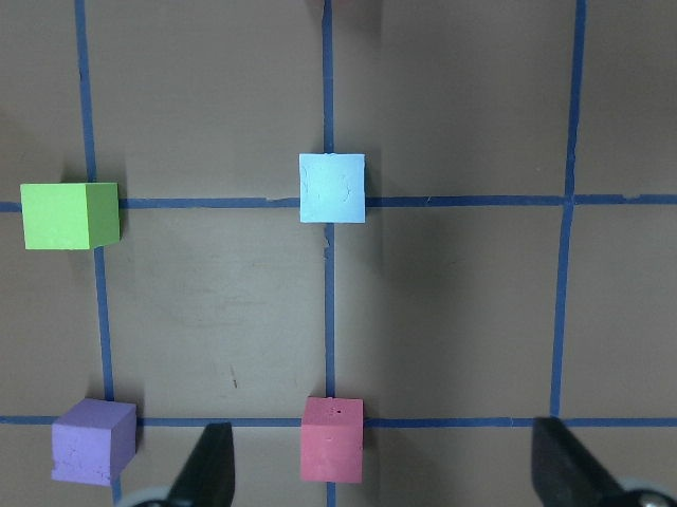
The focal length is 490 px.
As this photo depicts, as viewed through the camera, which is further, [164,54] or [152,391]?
[152,391]

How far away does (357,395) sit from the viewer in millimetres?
527

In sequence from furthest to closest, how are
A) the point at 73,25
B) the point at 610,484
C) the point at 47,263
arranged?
the point at 47,263, the point at 73,25, the point at 610,484

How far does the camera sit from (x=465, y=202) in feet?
1.618

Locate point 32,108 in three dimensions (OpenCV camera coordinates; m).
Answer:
(-0.312, -0.145, 0.488)

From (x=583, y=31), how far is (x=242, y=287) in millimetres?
419

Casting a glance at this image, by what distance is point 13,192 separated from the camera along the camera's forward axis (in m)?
0.502

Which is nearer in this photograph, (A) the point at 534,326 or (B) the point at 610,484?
(B) the point at 610,484

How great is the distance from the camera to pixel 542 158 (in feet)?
1.591

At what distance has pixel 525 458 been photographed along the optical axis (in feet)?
1.753

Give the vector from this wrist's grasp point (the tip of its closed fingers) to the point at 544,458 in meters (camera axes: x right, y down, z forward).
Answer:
(0.045, -0.001, -0.024)

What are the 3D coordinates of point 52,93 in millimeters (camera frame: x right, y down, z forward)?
(-290, -159, 486)

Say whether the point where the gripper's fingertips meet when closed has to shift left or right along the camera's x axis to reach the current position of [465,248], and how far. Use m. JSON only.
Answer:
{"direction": "right", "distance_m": 0.114}

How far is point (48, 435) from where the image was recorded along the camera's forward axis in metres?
0.542

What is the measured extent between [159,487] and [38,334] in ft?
0.707

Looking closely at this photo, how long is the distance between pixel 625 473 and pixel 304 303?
0.399 metres

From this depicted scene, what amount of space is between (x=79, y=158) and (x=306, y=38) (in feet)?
0.846

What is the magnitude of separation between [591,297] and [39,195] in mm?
545

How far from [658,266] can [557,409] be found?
18.1 centimetres

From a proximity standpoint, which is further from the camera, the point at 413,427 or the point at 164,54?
the point at 413,427

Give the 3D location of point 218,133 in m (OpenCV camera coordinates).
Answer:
(-0.125, -0.119, 0.489)

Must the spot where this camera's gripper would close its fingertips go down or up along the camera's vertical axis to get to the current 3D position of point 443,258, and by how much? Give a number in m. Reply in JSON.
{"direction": "up", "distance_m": 0.053}

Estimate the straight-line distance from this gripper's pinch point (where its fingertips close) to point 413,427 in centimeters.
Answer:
39.9

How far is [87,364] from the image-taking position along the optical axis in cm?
52.9

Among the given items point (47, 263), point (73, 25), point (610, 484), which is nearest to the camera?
point (610, 484)

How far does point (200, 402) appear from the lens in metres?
0.533

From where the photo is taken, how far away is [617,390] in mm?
520
